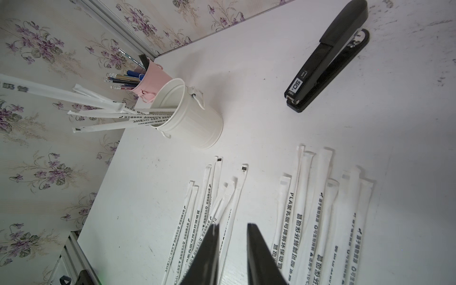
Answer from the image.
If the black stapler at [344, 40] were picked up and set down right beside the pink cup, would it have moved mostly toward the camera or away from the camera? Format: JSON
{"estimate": "away from the camera"}
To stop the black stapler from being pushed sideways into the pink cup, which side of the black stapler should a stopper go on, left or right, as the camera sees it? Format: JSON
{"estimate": "left"}
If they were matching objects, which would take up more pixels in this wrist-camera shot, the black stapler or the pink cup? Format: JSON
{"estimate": "the black stapler"}
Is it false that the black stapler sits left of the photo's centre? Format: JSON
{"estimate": "yes"}
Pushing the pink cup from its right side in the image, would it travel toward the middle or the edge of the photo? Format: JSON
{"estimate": "the edge"}
